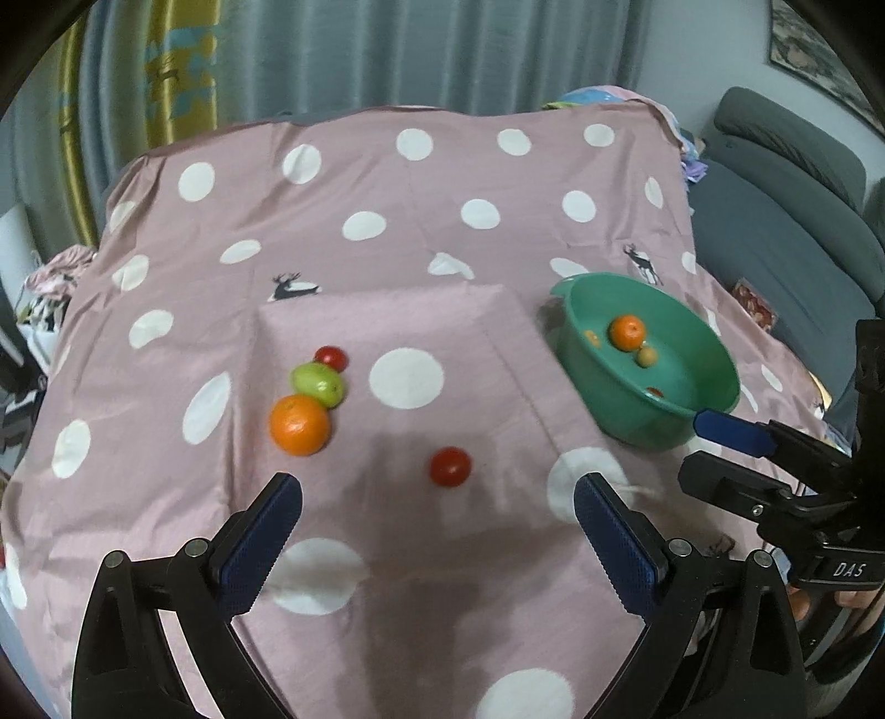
Q: What's farther from the viewpoint: the green bowl at (696, 373) or the green fruit at (315, 380)?
A: The green bowl.
Q: What's farther from the viewpoint: the orange at (299, 425) or the spotted cloth at (413, 240)?
A: The spotted cloth.
Q: Give me the width of the red tomato at (449, 465), please. Roughly is fine. Spell it out.
A: Three centimetres.
Q: camera to the red tomato at (449, 465) distance pls
Roughly is fine. Spell it out.
A: Twenty-three centimetres.
